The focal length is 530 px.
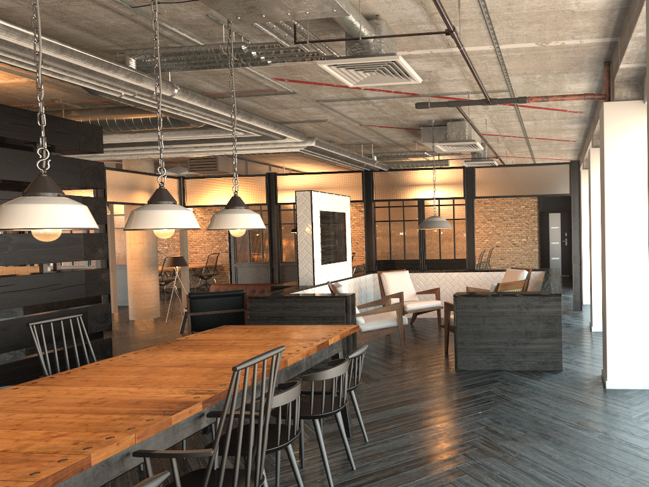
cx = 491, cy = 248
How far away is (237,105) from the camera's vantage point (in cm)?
640

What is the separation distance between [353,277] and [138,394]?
241 inches

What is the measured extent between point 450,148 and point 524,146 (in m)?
2.65

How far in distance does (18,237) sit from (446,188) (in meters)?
6.27

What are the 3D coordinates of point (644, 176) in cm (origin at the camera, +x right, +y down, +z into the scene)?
(140, -66, 485)

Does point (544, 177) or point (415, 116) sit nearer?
point (415, 116)

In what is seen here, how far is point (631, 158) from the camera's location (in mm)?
4859

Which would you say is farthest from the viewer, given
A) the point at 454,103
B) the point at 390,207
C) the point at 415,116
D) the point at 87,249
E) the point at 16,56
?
the point at 390,207

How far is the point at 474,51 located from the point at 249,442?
3.69 meters

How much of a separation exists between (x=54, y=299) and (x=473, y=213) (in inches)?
247

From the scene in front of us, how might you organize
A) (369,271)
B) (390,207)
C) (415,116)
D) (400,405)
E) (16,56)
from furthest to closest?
(390,207)
(369,271)
(415,116)
(400,405)
(16,56)

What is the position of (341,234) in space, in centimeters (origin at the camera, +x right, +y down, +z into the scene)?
(-230, -22, 807)

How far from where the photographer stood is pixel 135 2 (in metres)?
3.55

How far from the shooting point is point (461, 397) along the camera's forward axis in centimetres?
478

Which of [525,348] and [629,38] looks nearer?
[629,38]

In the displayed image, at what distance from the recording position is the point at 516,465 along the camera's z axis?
3.38 metres

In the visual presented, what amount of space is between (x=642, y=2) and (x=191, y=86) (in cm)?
470

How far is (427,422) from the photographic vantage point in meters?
4.20

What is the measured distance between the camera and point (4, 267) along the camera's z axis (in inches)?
214

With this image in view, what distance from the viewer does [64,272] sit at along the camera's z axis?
528cm

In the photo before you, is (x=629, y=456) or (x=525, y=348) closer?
(x=629, y=456)

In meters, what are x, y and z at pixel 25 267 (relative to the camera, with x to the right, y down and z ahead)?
(-4.78, 0.20, 5.40)

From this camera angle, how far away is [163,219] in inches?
108
